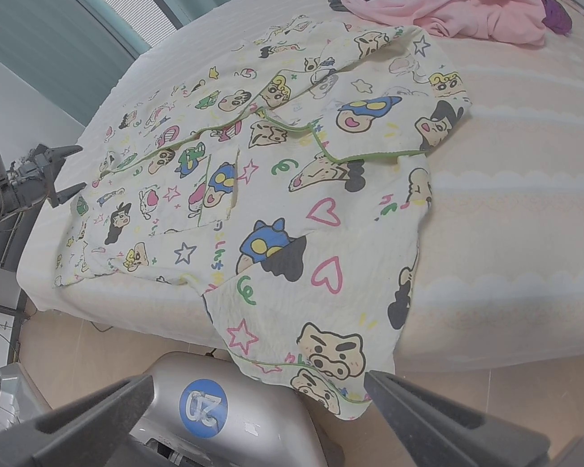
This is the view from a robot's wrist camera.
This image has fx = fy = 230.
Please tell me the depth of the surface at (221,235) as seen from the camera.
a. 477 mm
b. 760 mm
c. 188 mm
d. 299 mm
c
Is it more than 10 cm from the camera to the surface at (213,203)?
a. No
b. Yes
b
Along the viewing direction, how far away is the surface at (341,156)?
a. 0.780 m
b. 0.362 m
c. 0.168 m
c
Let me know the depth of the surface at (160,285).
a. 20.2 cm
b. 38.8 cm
a
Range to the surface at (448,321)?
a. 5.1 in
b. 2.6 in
a
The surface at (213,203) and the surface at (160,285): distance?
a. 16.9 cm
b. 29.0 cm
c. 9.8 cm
c
